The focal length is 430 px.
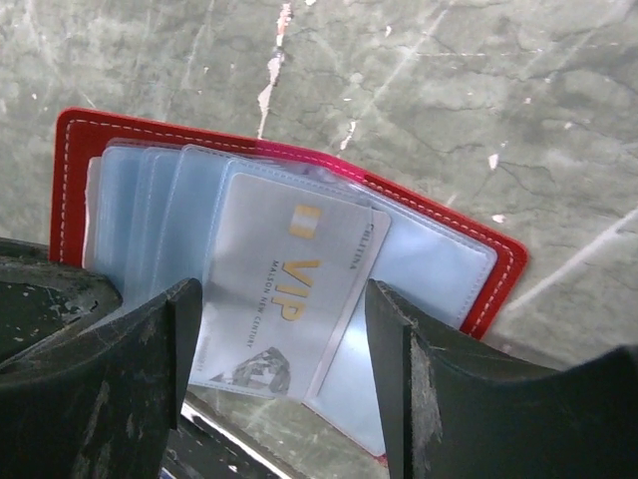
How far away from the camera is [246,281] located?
0.466 ft

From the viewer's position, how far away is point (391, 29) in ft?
0.450

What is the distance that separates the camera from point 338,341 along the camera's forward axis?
15.7cm

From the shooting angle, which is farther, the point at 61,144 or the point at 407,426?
the point at 61,144

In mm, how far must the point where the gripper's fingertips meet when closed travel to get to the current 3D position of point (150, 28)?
128

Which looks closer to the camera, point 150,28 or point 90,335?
point 90,335

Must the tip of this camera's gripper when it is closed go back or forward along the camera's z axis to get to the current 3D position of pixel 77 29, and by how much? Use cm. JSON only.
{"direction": "forward", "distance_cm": 5.2}

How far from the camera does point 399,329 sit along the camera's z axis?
0.097 metres

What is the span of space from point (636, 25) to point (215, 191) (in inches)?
4.64

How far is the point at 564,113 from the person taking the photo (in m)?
0.122

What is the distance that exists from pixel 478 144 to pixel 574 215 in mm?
34

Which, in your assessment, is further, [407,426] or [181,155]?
[181,155]

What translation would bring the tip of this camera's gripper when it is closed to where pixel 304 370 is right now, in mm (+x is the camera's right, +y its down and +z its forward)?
(7, 31, 13)

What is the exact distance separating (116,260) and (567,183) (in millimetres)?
136

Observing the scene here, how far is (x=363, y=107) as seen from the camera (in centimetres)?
14.8

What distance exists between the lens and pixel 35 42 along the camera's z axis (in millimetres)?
218

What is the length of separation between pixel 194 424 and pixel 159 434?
14.5 centimetres

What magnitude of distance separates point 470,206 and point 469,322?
3.9cm

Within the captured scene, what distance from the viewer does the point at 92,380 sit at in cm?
7.0

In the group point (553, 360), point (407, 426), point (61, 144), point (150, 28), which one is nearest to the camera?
point (407, 426)

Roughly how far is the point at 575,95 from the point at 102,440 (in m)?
0.139

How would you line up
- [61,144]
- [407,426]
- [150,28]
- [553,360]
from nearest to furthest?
[407,426] < [61,144] < [553,360] < [150,28]

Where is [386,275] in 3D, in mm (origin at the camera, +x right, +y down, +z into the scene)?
(22, 12, 145)

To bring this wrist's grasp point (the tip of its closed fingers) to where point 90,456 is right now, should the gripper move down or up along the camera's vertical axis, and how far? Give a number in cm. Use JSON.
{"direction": "down", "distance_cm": 1.8}

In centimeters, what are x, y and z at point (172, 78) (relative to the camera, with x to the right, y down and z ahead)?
(-6.3, -6.9, 18.2)

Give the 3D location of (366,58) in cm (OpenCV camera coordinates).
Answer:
(1.5, -6.0, 14.3)

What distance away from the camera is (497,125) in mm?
130
